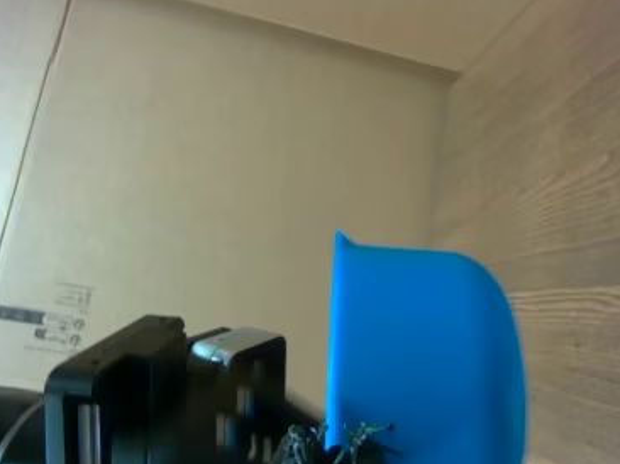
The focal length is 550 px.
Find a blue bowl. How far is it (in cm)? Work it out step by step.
Location: (426, 356)
Edge pixels: (329, 387), (526, 396)
Size in pixels = sqrt((526 - 329)^2 + (396 - 387)^2) = 197 px
Actual size ≈ 3.8 cm
Depth = focal length * actual size / size in pixels = 550 * 3.8 / 197 = 10.6 cm
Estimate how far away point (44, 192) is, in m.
0.75
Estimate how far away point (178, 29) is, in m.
0.80
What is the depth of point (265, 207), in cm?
83.7
